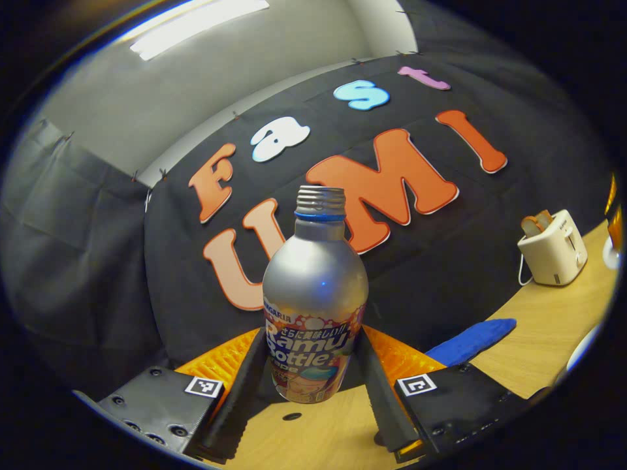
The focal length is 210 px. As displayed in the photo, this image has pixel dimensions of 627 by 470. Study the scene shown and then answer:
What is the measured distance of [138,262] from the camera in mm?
611

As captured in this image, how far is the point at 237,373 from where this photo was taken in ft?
0.239

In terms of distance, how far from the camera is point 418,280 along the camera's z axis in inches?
18.06

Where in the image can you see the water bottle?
(313, 306)

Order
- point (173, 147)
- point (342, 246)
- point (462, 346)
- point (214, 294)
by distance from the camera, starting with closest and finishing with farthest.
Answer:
point (342, 246)
point (462, 346)
point (214, 294)
point (173, 147)

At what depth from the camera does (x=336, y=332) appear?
0.310 ft

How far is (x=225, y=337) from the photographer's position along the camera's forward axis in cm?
48.0

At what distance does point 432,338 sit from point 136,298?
952 mm

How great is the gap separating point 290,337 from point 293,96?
976 millimetres

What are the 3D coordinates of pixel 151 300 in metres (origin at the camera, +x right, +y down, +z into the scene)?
(-0.587, 0.268, 0.553)

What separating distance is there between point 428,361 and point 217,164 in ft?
2.758

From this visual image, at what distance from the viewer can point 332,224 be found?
0.097m

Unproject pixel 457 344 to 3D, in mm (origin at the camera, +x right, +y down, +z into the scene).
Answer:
(329, 278, 323)

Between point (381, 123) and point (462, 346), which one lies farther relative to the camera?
point (381, 123)

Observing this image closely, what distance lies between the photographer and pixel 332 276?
0.300 ft

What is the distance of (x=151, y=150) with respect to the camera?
1.065 m

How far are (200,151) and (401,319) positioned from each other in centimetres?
103.7

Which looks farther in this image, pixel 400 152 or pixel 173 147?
pixel 173 147
